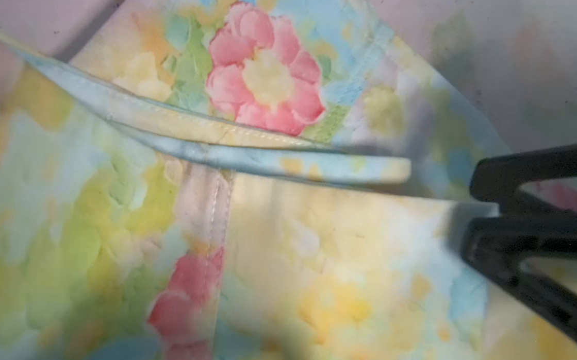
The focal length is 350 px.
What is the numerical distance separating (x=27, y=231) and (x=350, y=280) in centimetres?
9.9

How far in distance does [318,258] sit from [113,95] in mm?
81

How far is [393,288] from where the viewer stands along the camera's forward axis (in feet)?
0.419

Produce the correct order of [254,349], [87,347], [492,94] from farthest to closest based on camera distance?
[492,94] > [254,349] > [87,347]

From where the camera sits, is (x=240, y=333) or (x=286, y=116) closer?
(x=240, y=333)

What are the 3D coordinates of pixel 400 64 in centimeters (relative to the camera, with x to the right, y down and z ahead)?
(4.4, -4.5, 15.7)

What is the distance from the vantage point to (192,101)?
111 millimetres

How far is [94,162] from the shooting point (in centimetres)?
9.1

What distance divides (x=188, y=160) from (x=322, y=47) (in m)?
0.067

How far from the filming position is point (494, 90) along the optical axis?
0.216 metres

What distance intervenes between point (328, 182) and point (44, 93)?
9.4 centimetres

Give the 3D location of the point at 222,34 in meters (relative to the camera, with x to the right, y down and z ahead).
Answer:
(-0.024, -0.047, 0.118)

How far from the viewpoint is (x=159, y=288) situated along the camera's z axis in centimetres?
9.5

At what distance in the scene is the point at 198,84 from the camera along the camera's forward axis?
0.112 metres

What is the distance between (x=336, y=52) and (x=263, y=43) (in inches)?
1.20

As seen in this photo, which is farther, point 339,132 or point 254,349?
point 339,132

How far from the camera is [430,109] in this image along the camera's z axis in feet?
0.538

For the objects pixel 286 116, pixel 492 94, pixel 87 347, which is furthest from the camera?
pixel 492 94

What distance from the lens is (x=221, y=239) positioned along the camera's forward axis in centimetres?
10.5

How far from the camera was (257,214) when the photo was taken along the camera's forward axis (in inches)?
4.36

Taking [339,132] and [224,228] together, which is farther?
[339,132]

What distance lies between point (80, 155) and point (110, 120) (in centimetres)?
1.4

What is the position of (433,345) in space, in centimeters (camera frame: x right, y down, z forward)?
(4.9, 5.4, 13.1)
